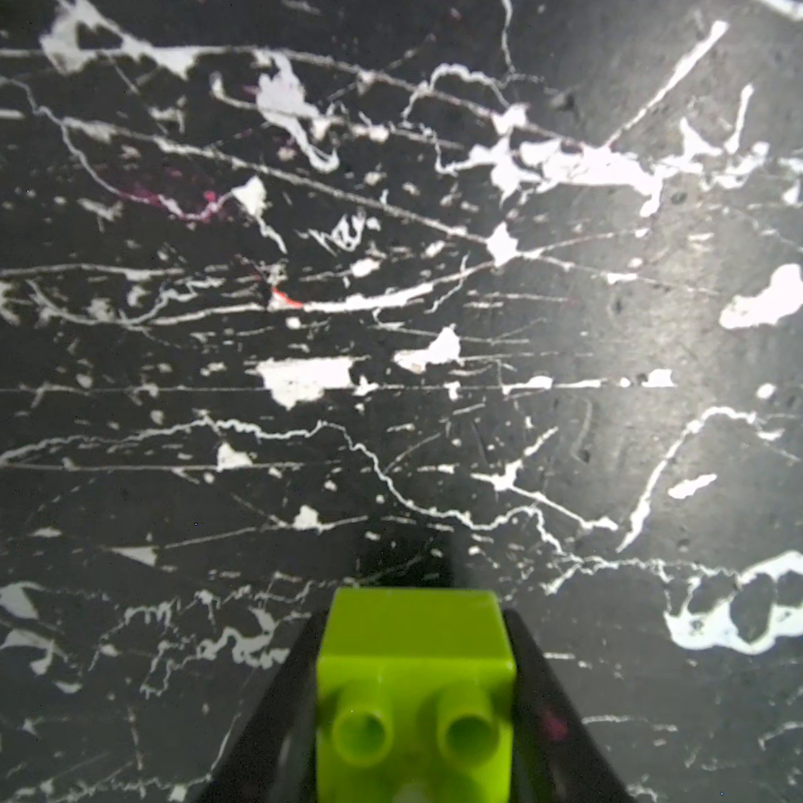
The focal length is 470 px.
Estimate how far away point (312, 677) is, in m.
0.075
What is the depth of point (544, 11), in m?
0.089
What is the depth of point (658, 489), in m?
0.108
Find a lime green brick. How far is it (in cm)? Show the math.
Pixel: (415, 651)
Endpoints: (318, 695), (512, 695)
Size in pixels = 512 - 318 = 194 px
Actual size ≈ 3.1 cm
Distance from the camera = focal length · actual size / size in pixels = 470 · 3.1 / 194 = 7.5 cm
